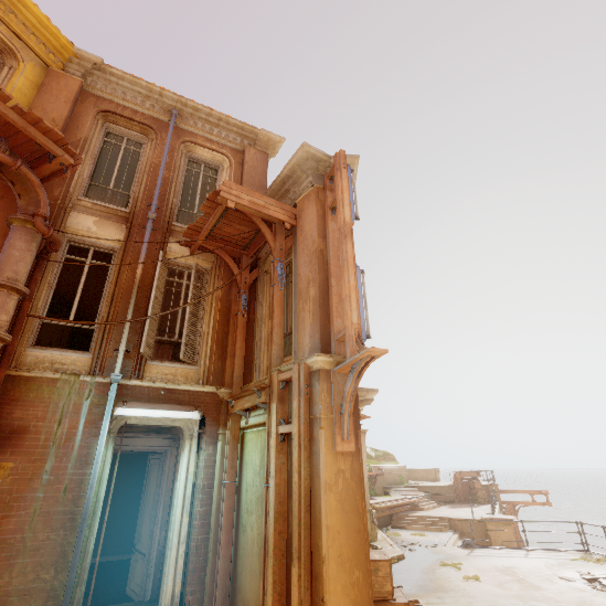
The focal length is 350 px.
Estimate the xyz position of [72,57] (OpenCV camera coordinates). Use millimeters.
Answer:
(-6167, -6557, 9193)

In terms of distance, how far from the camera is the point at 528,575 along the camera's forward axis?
37.1ft

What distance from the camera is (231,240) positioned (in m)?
9.10

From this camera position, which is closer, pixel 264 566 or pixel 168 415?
pixel 264 566

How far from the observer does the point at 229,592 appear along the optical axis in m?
6.62

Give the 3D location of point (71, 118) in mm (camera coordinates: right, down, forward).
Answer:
(-6022, -4798, 8978)

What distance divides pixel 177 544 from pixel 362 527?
4.08 metres

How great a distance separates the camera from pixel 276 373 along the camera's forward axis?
6304mm

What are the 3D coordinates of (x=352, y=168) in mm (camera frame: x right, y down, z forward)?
(1100, -3015, 7798)

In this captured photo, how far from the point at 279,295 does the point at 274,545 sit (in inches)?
168

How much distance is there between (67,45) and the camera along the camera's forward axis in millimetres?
8947

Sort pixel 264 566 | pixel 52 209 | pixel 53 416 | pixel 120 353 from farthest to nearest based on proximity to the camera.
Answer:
1. pixel 52 209
2. pixel 120 353
3. pixel 53 416
4. pixel 264 566

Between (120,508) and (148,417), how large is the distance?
26.3 ft

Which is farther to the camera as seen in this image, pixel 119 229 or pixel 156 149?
pixel 156 149

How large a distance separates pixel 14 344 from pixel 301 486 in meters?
5.78

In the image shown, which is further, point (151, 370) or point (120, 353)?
point (151, 370)

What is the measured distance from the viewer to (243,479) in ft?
24.1

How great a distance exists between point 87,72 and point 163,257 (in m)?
5.83

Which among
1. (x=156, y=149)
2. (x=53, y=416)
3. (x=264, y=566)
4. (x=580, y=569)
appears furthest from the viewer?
(x=580, y=569)

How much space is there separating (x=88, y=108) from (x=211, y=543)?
10.9 meters

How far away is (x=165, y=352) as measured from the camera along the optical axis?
15671 millimetres

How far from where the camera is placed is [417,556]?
13676 mm

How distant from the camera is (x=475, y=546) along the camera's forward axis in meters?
15.1
